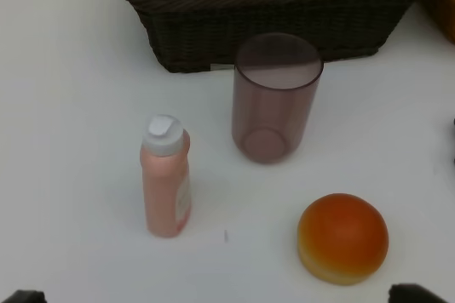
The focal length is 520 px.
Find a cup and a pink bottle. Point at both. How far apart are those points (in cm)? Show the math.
Cup: at (273, 99), depth ≈ 38.6 cm
Pink bottle: at (166, 180), depth ≈ 35.2 cm
Offset across the image ≈ 9.9 cm
Depth offset = 38.6 − 35.2 = 3.4 cm
Distance = √(offset across the image² + depth offset²) = √(9.9² + 3.4²) = 10.5 cm
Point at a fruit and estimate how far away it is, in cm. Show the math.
Position in the image: (343, 237)
Edges: (328, 282), (356, 196)
Size in pixels = √((356 − 328)² + (282 − 196)²) = 90 px
Actual size ≈ 6.8 cm
Distance = focal length × actual size ÷ size in pixels = 520 × 6.8 ÷ 90 = 39.3 cm
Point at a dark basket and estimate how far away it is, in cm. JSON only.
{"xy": [265, 22], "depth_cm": 48.3}
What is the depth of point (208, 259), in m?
0.407
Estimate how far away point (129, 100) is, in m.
0.508
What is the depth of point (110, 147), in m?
0.473
